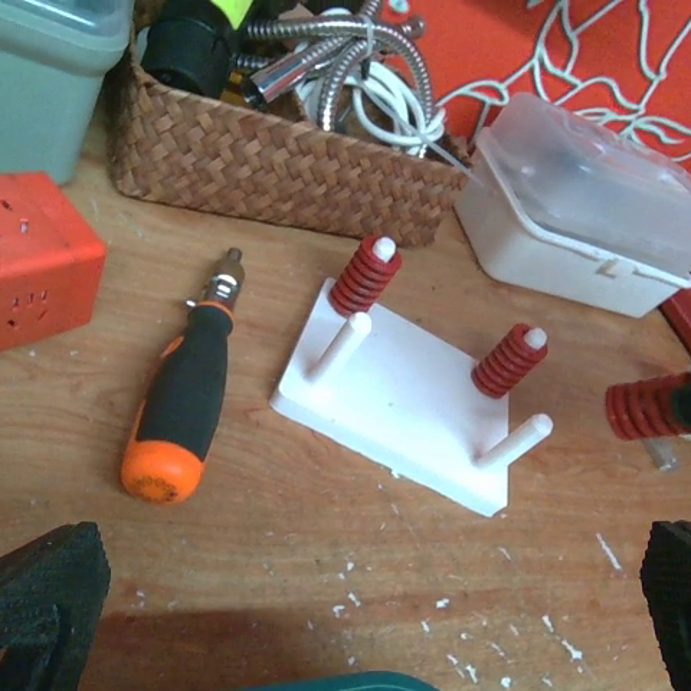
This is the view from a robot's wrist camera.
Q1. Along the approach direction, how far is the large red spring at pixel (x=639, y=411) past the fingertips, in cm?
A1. 15.9

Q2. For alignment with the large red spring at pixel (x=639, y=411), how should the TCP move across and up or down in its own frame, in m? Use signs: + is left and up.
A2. [-0.127, -0.069]

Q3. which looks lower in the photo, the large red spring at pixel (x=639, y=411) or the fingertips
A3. the fingertips

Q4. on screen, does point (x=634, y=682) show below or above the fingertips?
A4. below

